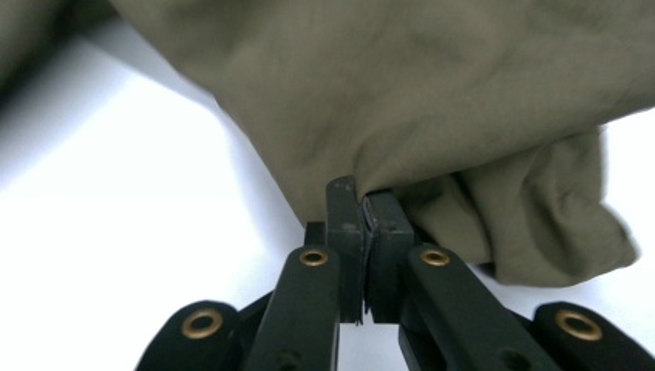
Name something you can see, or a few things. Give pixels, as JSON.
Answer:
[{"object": "cloth", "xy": [424, 76]}]

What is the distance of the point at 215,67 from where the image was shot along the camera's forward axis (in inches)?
6.58

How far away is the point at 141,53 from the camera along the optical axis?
174 mm

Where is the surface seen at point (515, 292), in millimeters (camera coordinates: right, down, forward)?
(79, 46, 141)

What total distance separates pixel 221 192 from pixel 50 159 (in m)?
0.075

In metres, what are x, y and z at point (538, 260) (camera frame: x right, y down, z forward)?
(0.079, 0.028, 0.125)

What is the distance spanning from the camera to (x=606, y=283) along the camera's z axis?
0.509ft

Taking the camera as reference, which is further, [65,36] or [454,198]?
[65,36]

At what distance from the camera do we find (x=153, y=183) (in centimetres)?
14.5

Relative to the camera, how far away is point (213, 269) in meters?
0.136

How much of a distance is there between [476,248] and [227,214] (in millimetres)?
101

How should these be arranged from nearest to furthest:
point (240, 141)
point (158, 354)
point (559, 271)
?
1. point (158, 354)
2. point (559, 271)
3. point (240, 141)

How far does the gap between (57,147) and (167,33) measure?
0.072m

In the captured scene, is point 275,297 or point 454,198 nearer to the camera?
point 275,297

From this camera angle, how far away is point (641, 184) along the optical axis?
178mm

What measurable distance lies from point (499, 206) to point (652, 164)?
135 millimetres

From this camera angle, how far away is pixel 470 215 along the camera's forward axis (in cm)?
12.9

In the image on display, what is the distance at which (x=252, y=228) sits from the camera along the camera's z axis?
0.145 meters
